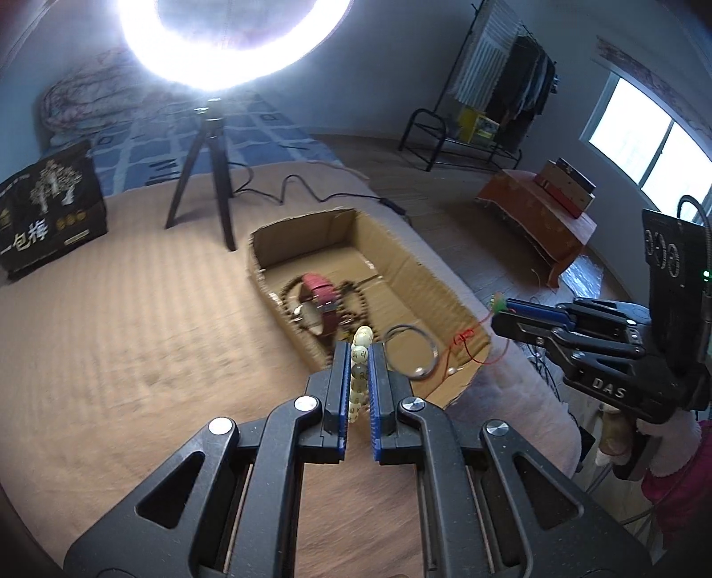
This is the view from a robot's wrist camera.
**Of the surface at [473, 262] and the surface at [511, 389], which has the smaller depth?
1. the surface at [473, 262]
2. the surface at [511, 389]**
2

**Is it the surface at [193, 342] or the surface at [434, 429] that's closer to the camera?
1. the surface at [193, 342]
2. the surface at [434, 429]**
2

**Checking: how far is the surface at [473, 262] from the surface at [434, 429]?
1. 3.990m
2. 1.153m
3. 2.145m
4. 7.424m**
2

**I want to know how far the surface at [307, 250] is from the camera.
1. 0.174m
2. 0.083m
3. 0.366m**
3

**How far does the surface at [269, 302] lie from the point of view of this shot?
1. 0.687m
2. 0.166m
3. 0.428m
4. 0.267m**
4

